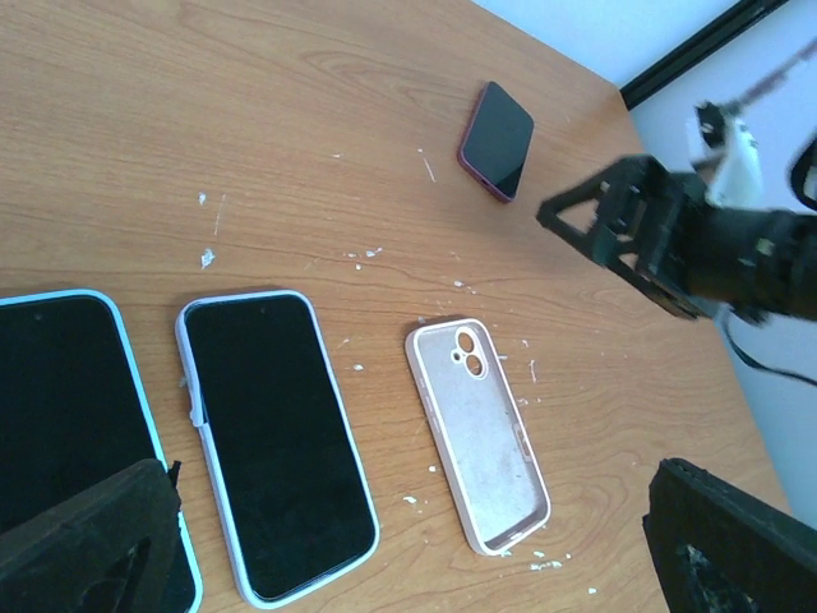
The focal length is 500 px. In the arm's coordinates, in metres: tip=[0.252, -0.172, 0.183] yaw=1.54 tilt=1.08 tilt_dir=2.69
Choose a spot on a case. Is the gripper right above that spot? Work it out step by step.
Case: at (480, 437)
Going straight down, the gripper lands at: (171, 540)
Offset right in the picture ≈ 0.189 m
Offset up in the picture ≈ 0.075 m
Picture right, in the arm's axes = (cos(yaw), sin(yaw)) = (cos(1.54), sin(1.54)) = (0.031, 1.000)
Picture up, in the arm's axes = (-sin(yaw), cos(yaw)) = (-1.000, 0.031)
Move = offset right × picture right + offset up × picture up = 0.189 × (0.031, 1.000) + 0.075 × (-1.000, 0.031) = (-0.069, 0.191) m
Target = tip + move = (0.252, -0.172) + (-0.069, 0.191) = (0.183, 0.019) m
Distance to move = √((-0.069)² + 0.191²) = 0.203 m
Lined up (within 0.02 m)? 0.203 ≥ 0.02, so no
